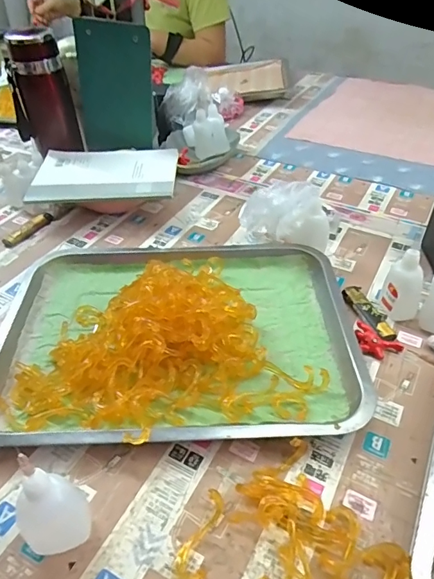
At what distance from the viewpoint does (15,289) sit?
52.7 centimetres

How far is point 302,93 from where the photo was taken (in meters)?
0.99

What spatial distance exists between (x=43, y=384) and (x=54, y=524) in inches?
5.53

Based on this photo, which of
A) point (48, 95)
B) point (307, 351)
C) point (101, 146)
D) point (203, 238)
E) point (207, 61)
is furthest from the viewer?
point (207, 61)

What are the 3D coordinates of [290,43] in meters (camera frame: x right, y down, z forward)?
(0.332, -1.111, 2.054)

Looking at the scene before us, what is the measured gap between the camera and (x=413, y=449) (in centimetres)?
37.1

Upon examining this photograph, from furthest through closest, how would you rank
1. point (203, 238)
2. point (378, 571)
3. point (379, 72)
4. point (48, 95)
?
1. point (379, 72)
2. point (48, 95)
3. point (203, 238)
4. point (378, 571)

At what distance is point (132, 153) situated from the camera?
0.69 meters

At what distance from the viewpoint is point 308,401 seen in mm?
402

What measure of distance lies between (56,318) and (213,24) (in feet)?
3.60

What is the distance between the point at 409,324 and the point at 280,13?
198.6 centimetres

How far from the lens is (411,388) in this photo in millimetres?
418

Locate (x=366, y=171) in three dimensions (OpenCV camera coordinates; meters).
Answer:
(0.242, -0.192, 0.737)

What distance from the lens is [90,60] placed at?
0.67 metres

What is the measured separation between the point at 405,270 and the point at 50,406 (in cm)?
36.0

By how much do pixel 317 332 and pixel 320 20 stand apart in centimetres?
193.5

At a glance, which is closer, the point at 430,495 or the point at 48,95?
the point at 430,495

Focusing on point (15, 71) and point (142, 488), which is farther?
point (15, 71)

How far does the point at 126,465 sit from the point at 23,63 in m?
0.58

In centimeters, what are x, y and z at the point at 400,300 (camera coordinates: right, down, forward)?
(18.9, 1.1, 46.7)

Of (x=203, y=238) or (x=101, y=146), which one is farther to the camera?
(x=101, y=146)

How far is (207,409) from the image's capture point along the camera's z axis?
0.40 metres

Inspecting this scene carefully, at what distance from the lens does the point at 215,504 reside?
33.7 cm
